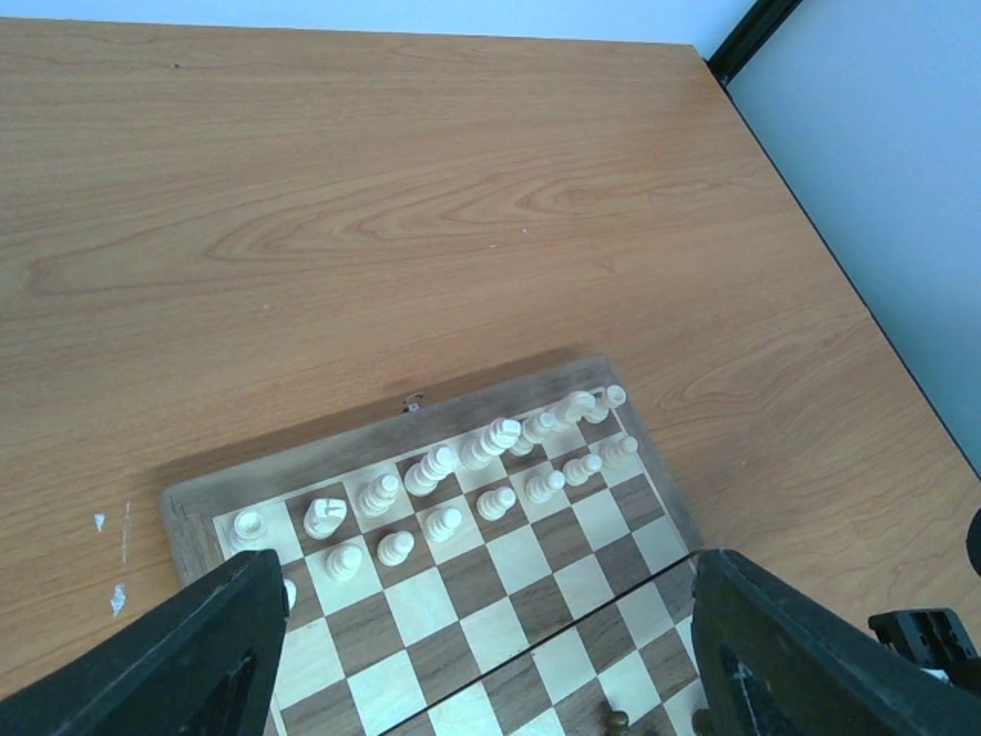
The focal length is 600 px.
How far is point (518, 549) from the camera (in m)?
0.336
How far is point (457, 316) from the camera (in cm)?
41.8
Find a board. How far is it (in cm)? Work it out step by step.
Pixel: (383, 644)
Edges: (394, 418), (480, 678)
Span in the image = sqrt((480 - 394)**2 + (678 - 418)**2) = 274 px
Real span ~ 14.3 cm
Distance = focal length * real span / span in the image = 600 * 14.3 / 274 = 31.3 cm
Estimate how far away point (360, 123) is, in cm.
46.0
